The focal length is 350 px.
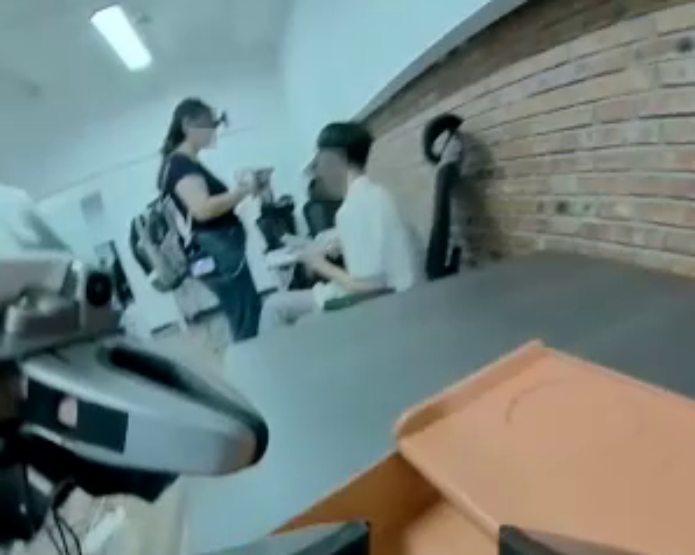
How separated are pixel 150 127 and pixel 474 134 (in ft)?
12.231

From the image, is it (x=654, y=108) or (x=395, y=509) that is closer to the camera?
(x=395, y=509)

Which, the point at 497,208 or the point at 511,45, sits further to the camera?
the point at 497,208

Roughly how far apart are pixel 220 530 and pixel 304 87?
3290mm

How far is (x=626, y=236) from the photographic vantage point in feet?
2.262

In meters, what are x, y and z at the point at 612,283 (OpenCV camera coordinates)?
(0.443, -0.009, 0.496)

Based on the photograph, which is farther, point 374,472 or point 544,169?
point 544,169

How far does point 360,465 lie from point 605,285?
50.1cm

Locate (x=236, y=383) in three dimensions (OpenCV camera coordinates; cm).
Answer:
(-16.9, 15.2, 51.1)

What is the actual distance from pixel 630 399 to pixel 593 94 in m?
0.862

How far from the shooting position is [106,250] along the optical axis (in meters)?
3.667

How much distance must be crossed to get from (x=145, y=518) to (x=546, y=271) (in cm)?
170.8

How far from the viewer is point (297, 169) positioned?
13.225 ft

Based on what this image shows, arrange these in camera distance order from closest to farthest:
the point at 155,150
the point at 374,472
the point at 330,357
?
the point at 374,472 < the point at 330,357 < the point at 155,150

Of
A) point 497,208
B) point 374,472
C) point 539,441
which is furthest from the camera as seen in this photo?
point 497,208

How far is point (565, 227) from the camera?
885 millimetres

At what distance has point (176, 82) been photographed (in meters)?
3.671

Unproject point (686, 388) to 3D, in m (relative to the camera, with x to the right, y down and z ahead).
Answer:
(0.310, 0.089, 0.219)

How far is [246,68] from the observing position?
3.787 meters

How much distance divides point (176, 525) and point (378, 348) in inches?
54.12

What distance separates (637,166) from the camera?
2.052ft

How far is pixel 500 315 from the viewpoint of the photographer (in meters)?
0.487

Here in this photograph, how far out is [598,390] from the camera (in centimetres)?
17.3
